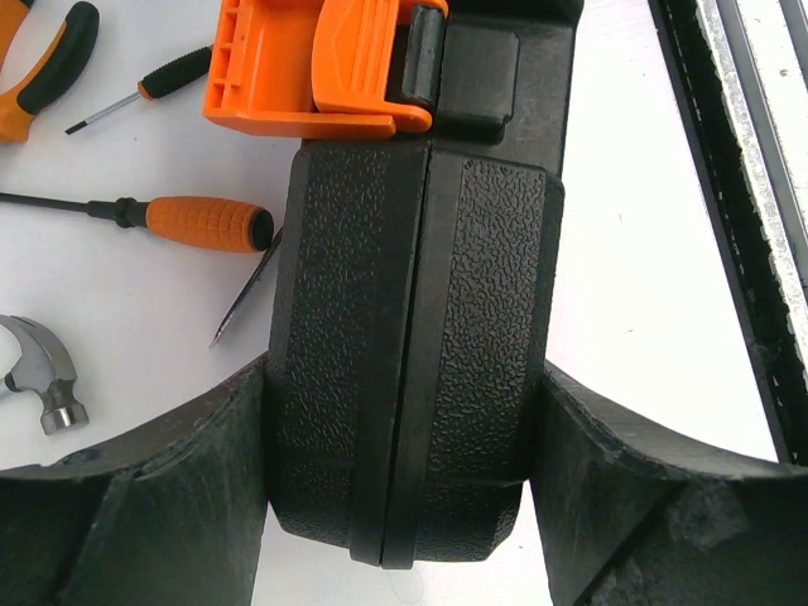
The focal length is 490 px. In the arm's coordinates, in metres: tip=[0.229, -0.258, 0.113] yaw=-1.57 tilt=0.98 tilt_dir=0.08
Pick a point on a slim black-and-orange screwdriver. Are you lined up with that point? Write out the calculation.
Slim black-and-orange screwdriver: at (215, 224)
Going straight down, the gripper lands at: (400, 365)
Gap right in the picture ≈ -0.103 m
Gap up in the picture ≈ 0.068 m
Picture right, in the arm's axes = (cos(yaw), sin(yaw)) = (cos(-1.57), sin(-1.57)) = (0.001, -1.000)
Picture up, in the arm's axes = (-sin(yaw), cos(yaw)) = (1.000, 0.001)
Move = gap right × picture right + gap up × picture up = -0.103 × (0.001, -1.000) + 0.068 × (1.000, 0.001) = (0.068, 0.103) m
New position = tip + move = (0.229, -0.258) + (0.068, 0.103) = (0.297, -0.155) m
Length of the move = √(0.068² + 0.103²) = 0.123 m
Lined up (within 0.02 m)? 0.123 ≥ 0.02, so no
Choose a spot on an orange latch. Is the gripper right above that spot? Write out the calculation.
Orange latch: at (301, 66)
Going straight down, the gripper lands at: (400, 365)
Gap right in the picture ≈ -0.019 m
Gap up in the picture ≈ 0.072 m
Picture right, in the arm's axes = (cos(yaw), sin(yaw)) = (cos(-1.57), sin(-1.57)) = (0.001, -1.000)
Picture up, in the arm's axes = (-sin(yaw), cos(yaw)) = (1.000, 0.001)
Move = gap right × picture right + gap up × picture up = -0.019 × (0.001, -1.000) + 0.072 × (1.000, 0.001) = (0.072, 0.019) m
New position = tip + move = (0.229, -0.258) + (0.072, 0.019) = (0.301, -0.239) m
Length of the move = √(0.072² + 0.019²) = 0.074 m
Lined up (within 0.02 m)? 0.074 ≥ 0.02, so no
